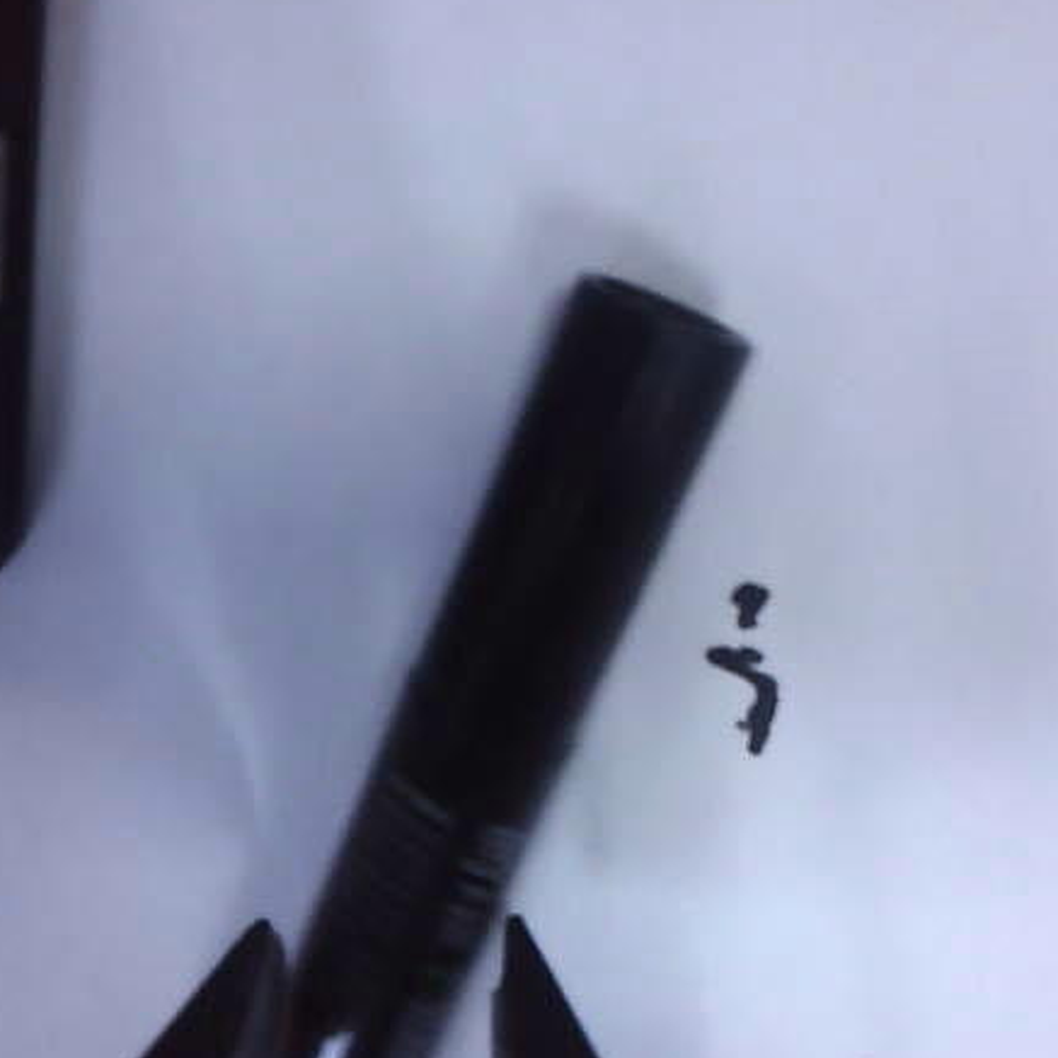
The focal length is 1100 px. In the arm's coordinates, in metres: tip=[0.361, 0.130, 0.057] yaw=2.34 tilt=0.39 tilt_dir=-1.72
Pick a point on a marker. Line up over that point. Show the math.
Marker: pixel (526, 679)
Where the gripper would land: (425, 885)
Offset right in the picture ≈ 0.009 m
Offset up in the picture ≈ 0.021 m
Picture right, in the arm's axes = (cos(yaw), sin(yaw)) = (cos(2.34), sin(2.34)) = (-0.696, 0.718)
Picture up, in the arm's axes = (-sin(yaw), cos(yaw)) = (-0.718, -0.696)
Move = offset right × picture right + offset up × picture up = 0.009 × (-0.696, 0.718) + 0.021 × (-0.718, -0.696) = (-0.021, -0.008) m
New position = tip + move = (0.361, 0.130) + (-0.021, -0.008) = (0.340, 0.122) m
Distance to move = √((-0.021)² + (-0.008)²) = 0.022 m
Already lined up (within 0.02 m)? 0.022 ≥ 0.02, so no
